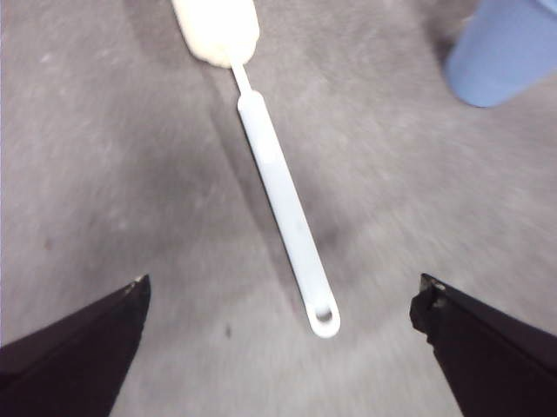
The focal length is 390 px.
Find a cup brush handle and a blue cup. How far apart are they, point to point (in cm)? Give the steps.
Cup brush handle: at (322, 308), depth ≈ 25.5 cm
Blue cup: at (506, 49), depth ≈ 27.6 cm
Difference in the image plane ≈ 21.8 cm
Depth difference = 27.6 - 25.5 = 2.1 cm
Straight-line distance = √(difference in the image plane² + depth difference²) = √(21.8² + 2.1²) = 21.9 cm
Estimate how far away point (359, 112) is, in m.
0.307
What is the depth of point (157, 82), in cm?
29.2
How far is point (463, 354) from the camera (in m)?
0.107
